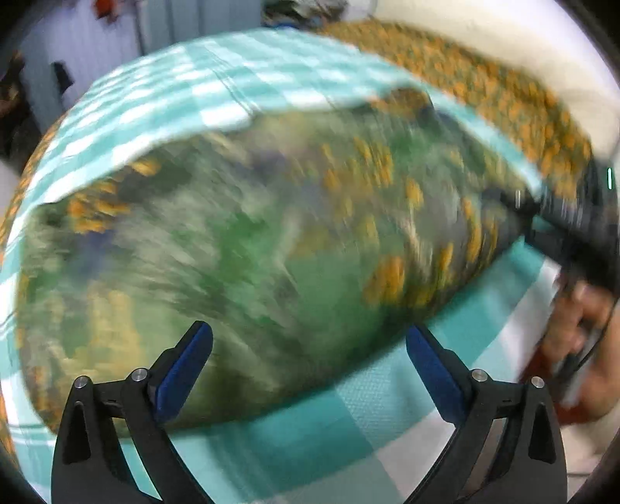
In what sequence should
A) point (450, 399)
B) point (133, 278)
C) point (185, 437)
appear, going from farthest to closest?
1. point (133, 278)
2. point (185, 437)
3. point (450, 399)

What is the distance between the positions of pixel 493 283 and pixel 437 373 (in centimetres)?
21.1

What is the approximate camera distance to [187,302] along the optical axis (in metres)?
0.15

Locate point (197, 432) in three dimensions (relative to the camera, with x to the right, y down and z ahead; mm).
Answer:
(-80, 129, 125)

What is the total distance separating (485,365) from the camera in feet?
0.54

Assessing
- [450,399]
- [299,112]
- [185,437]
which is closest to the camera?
[450,399]

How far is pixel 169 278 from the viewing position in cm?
15.5

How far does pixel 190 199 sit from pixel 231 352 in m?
0.13

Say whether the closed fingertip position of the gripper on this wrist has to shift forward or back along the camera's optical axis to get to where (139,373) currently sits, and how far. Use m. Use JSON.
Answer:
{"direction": "back", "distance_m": 0.068}

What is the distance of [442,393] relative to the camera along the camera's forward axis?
2.68 inches

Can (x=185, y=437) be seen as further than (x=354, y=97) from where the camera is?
No

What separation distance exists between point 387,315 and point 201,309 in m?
0.13

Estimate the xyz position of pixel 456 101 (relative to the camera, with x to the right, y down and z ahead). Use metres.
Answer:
(0.462, -0.481, 0.514)

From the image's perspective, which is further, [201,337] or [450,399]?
[201,337]

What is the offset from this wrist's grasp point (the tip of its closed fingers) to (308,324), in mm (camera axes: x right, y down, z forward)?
(1, 10, 22)

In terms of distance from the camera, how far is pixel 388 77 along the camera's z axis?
0.54 meters

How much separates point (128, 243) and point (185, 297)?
7.6 centimetres

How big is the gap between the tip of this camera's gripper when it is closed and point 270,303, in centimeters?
3.6

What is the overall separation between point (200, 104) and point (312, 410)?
0.52 meters

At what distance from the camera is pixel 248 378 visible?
0.14 metres

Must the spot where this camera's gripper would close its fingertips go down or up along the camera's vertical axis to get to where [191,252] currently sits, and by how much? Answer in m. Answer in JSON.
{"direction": "up", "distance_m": 0.037}

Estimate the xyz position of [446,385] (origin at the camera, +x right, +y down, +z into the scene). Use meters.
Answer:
(0.051, 0.047, 0.066)

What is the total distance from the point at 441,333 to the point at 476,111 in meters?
0.72

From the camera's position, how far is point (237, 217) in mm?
183

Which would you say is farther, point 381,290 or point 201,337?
point 381,290

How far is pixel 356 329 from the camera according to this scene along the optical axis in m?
0.16

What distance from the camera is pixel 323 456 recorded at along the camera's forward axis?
4.92 inches
